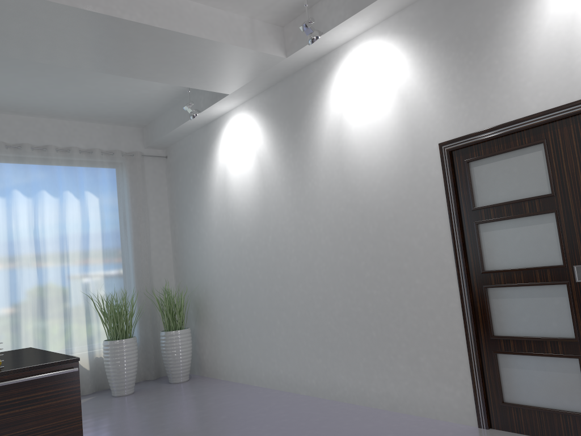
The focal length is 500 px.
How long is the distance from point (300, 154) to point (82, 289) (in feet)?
11.0

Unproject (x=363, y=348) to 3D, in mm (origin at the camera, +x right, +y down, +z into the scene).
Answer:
(641, 1136, 4388)

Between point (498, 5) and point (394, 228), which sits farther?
point (394, 228)

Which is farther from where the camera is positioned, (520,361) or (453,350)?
(453,350)

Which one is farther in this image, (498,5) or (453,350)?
(453,350)

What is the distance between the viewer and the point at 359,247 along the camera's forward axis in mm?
4416

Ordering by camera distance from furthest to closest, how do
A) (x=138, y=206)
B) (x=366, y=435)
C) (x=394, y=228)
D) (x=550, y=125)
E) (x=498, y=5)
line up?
(x=138, y=206)
(x=394, y=228)
(x=366, y=435)
(x=498, y=5)
(x=550, y=125)

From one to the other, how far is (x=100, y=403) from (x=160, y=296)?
1.74 metres

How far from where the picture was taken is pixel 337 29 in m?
4.24

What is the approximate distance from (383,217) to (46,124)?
15.2ft

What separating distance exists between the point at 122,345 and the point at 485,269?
13.9ft

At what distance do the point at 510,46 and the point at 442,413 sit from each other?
2.65 metres

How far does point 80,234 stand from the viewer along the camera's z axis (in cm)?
638

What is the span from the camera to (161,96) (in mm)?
6105

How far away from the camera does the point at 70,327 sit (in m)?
6.19

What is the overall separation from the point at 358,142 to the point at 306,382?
2.40 m

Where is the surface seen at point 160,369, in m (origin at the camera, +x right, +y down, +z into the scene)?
(-1.77, 2.05, 6.82)

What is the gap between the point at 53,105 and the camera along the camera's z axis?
6.02 meters

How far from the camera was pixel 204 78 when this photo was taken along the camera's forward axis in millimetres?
4946

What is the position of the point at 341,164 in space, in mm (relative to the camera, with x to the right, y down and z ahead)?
(466, -487, 4568)

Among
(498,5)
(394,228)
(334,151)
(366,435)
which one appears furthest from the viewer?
(334,151)

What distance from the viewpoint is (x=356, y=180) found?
4430 mm

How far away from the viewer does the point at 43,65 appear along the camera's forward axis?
4962 millimetres
